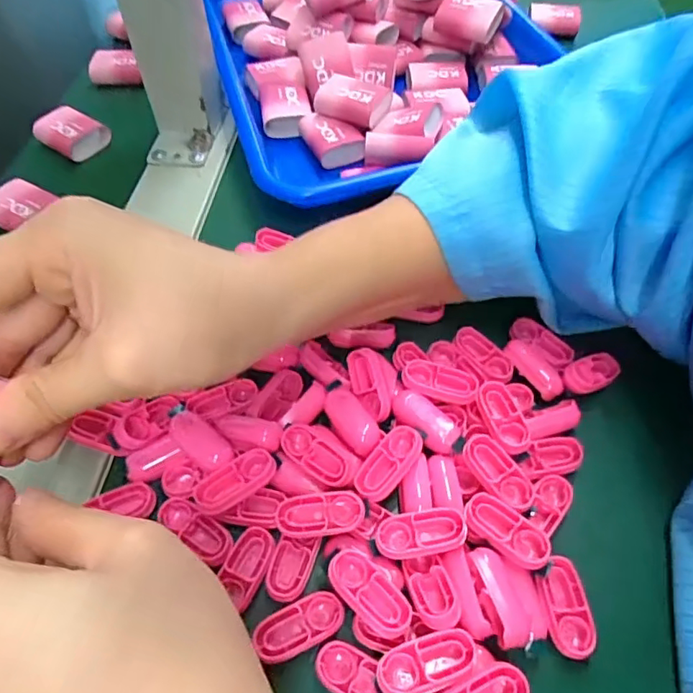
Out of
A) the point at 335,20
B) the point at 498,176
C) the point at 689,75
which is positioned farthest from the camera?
the point at 335,20

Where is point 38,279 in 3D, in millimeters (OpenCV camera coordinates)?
(-96, -21, 171)

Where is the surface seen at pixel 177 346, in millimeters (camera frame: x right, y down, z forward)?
(-53, 0, 173)

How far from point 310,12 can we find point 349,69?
0.178 ft

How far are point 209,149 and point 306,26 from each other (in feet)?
0.401

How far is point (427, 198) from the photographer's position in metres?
0.238

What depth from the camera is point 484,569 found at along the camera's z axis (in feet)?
0.651

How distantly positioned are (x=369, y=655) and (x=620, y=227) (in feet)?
0.623

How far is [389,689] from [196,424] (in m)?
0.126

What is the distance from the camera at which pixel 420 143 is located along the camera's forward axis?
1.090ft

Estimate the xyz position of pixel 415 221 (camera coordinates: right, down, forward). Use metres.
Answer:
(0.029, -0.053, 0.232)

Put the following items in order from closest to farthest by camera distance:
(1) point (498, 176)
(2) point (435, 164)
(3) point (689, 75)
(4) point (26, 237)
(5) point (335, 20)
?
(4) point (26, 237) < (3) point (689, 75) < (1) point (498, 176) < (2) point (435, 164) < (5) point (335, 20)

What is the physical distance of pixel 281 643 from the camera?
19.7 centimetres

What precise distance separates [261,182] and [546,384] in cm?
19.4

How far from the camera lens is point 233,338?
7.41 inches

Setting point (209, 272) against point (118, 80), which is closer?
point (209, 272)

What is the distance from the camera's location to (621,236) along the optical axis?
0.225 meters

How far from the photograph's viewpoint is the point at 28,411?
175mm

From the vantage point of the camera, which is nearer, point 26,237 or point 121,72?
point 26,237

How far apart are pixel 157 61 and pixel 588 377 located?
0.311 meters

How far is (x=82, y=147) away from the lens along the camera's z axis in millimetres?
381

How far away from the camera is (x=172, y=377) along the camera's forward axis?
177mm

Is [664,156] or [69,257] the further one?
[664,156]
